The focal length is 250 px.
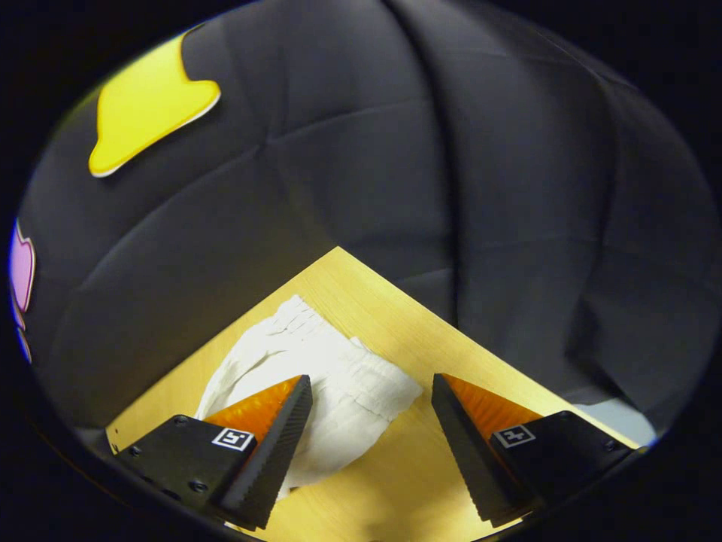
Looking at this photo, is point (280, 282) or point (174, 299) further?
point (280, 282)

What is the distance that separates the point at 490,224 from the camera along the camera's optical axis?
447 millimetres

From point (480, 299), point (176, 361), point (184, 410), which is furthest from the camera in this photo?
point (480, 299)

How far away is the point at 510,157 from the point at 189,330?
0.642m

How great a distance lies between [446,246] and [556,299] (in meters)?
0.324

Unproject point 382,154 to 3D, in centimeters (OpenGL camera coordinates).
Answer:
(3.2, 19.9, -32.3)

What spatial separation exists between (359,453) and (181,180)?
0.346m

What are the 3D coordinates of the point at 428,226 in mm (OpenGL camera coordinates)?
(136, 102, -467)

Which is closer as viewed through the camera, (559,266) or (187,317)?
(187,317)

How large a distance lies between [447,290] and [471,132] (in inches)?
16.17

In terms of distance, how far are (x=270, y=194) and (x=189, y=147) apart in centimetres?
12.3

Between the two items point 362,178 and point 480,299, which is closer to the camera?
point 362,178

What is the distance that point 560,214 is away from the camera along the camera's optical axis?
0.359 m

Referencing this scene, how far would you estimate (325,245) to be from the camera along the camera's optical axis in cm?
36.9

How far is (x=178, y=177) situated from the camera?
17.8 cm

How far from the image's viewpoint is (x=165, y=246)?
0.208m

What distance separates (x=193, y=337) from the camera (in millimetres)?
306

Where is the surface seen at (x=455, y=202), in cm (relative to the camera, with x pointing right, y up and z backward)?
(19.6, 16.3, -45.4)

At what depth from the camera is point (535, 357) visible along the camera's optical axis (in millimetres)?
492

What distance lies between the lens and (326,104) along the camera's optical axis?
0.225 meters

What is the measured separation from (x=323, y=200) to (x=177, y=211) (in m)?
0.193

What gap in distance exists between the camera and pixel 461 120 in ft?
1.061

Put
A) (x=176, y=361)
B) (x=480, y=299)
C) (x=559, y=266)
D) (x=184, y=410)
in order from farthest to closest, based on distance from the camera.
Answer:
1. (x=480, y=299)
2. (x=559, y=266)
3. (x=176, y=361)
4. (x=184, y=410)
